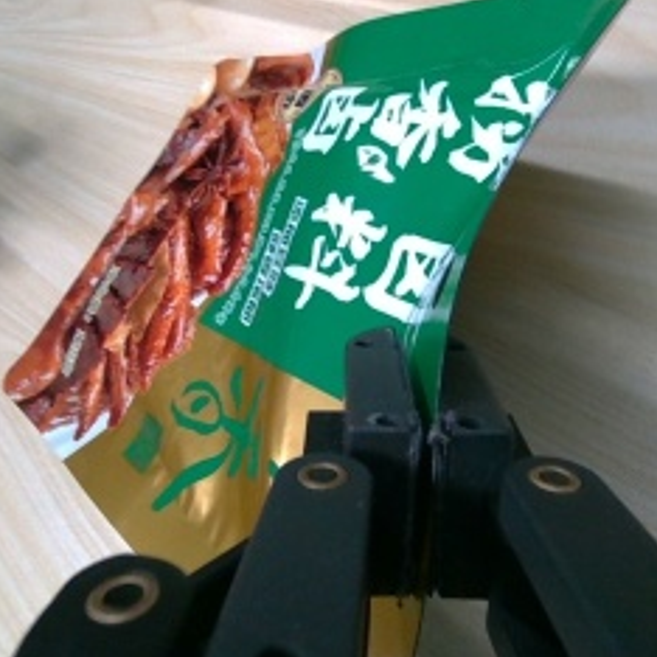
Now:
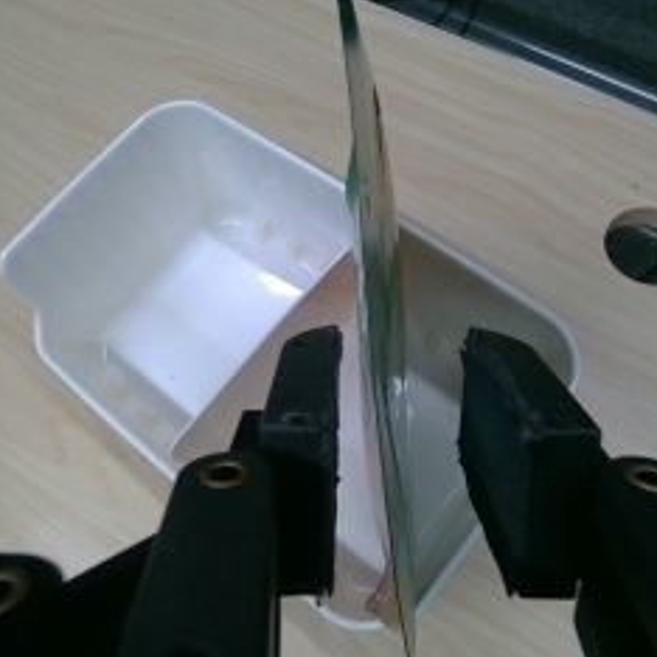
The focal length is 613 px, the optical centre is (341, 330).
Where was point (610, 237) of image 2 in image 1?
out of view
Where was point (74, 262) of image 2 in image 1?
out of view
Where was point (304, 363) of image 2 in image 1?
on the gripper
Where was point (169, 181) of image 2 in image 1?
out of view
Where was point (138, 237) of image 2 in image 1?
out of view
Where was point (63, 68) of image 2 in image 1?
out of view
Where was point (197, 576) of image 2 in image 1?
on the gripper
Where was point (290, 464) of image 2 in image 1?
on the gripper
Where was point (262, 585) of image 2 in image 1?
on the gripper
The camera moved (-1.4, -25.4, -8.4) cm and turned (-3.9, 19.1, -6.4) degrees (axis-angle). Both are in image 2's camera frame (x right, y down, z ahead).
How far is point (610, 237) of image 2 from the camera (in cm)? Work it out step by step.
Same point in image 1: out of view, so can't triangulate
Estimated depth ≈ 35.5 cm
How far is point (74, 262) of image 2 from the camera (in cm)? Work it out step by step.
Same point in image 1: out of view, so can't triangulate
Estimated depth ≈ 30.5 cm
